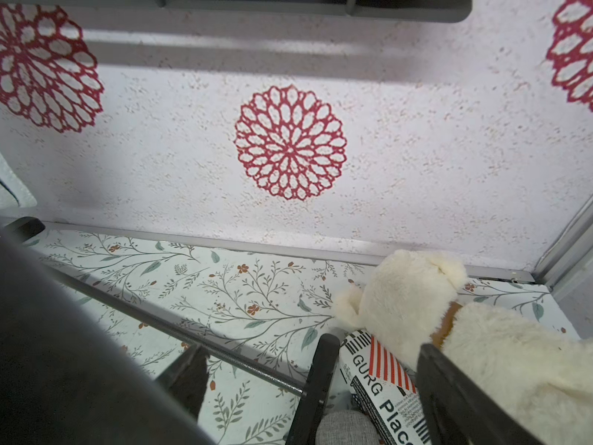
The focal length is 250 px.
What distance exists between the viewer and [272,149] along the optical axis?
382 millimetres

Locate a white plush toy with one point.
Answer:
(459, 328)

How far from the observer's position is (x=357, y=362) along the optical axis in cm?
28.2

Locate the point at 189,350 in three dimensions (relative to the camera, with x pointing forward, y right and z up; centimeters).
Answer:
(8.8, -3.6, -4.1)

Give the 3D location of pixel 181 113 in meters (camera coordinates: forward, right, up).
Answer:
(0.371, -0.166, 0.148)

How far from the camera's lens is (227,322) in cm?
35.9

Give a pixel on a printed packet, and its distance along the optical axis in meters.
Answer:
[378, 377], 0.268 meters

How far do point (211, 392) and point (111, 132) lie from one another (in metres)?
0.384

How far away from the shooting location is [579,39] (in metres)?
0.241

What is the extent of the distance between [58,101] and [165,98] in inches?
6.71

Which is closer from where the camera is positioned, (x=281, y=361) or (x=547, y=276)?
(x=281, y=361)

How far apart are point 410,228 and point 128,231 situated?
53.5 centimetres

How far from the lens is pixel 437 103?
0.303m

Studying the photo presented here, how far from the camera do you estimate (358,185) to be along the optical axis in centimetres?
39.5

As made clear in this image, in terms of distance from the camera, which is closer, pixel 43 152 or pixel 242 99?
pixel 242 99

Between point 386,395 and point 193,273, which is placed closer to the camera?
point 386,395

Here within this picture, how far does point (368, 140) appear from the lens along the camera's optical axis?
0.348m

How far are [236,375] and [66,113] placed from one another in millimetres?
437

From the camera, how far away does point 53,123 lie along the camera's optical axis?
16.18 inches
